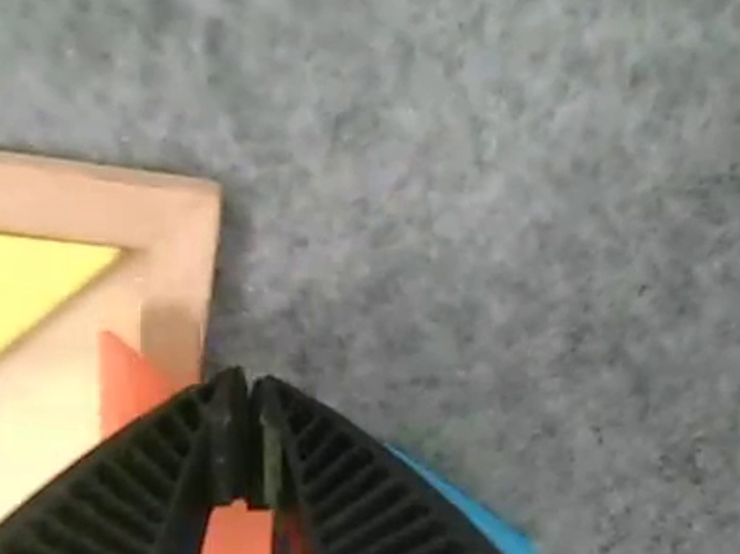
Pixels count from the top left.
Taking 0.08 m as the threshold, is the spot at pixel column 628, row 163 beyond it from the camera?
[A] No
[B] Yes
B
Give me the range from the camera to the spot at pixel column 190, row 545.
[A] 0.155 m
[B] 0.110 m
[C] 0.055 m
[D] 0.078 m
B
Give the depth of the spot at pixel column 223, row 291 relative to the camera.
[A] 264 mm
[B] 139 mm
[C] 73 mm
B
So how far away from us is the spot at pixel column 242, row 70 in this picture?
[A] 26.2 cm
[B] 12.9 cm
B
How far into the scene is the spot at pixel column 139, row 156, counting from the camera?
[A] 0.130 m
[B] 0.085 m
A
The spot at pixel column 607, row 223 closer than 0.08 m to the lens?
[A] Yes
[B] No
B
